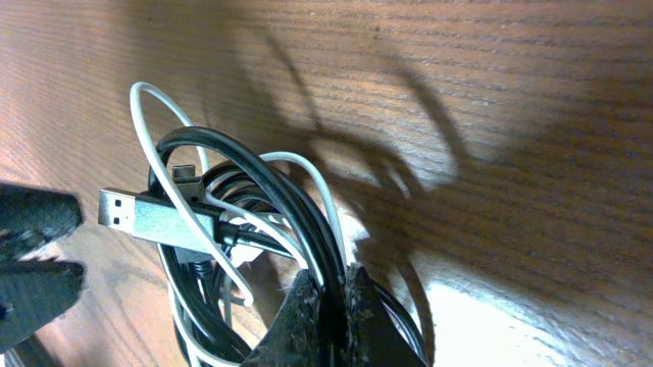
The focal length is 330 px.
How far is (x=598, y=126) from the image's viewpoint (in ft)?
0.251

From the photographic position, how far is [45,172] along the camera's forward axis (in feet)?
0.951

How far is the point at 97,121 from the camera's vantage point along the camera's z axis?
0.220 m

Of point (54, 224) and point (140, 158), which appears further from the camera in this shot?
point (140, 158)

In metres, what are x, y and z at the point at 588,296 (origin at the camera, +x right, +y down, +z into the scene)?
(0.066, 0.029, 0.082)

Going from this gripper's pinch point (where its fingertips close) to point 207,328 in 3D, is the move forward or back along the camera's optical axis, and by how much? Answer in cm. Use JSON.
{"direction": "forward", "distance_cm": 2.2}

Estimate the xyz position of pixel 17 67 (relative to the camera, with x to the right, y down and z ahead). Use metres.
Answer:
(-0.273, -0.102, 0.293)

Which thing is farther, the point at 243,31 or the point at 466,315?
the point at 243,31

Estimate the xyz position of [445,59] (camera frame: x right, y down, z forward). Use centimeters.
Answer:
(3.4, -3.5, 9.3)

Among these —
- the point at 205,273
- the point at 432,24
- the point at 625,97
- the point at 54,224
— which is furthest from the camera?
the point at 54,224

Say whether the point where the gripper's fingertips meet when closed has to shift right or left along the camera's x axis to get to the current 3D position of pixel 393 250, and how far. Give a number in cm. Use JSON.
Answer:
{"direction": "right", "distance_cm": 2.3}

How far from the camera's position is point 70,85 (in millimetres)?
236

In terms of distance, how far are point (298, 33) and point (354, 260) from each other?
0.279 feet

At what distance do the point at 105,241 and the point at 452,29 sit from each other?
258mm

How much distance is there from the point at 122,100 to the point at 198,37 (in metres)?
0.080

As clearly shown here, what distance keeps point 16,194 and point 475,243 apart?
0.568 ft

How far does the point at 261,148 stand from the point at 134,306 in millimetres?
170

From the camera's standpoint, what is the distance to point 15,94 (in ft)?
1.004

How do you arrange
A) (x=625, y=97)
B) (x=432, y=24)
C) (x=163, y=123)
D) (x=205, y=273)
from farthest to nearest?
(x=163, y=123) > (x=205, y=273) > (x=432, y=24) > (x=625, y=97)

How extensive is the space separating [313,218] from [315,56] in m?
0.061

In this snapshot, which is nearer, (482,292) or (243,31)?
(482,292)

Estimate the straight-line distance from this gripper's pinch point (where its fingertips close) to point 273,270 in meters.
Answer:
0.053

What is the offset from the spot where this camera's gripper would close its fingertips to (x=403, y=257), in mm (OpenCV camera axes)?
(26, -10, 14)

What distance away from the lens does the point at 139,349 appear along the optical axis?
0.232 meters

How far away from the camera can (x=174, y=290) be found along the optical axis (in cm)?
11.9

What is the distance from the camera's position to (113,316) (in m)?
0.248

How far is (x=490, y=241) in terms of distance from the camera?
9.3 cm
